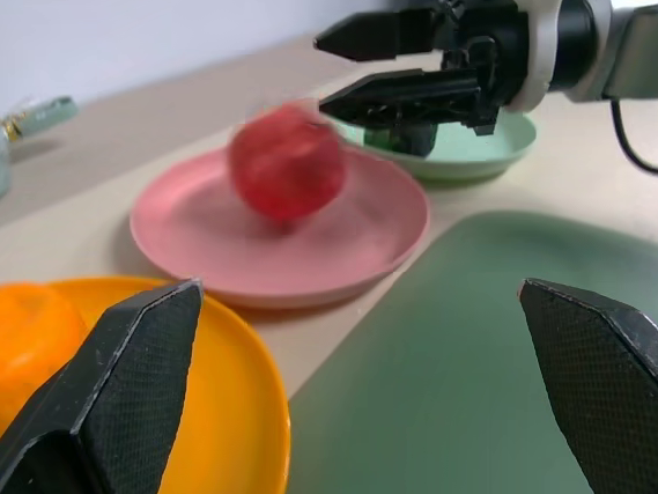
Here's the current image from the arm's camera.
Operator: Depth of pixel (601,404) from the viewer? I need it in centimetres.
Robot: Around 7.3cm.
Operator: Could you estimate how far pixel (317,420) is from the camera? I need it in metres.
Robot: Roughly 0.202m from the viewpoint.
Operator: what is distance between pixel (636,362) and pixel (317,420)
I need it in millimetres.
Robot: Approximately 157mm.
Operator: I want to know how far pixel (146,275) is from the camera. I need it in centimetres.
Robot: Its depth is about 28.1cm.
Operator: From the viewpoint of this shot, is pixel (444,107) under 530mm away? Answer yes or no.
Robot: yes
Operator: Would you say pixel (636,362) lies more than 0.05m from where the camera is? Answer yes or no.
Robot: yes
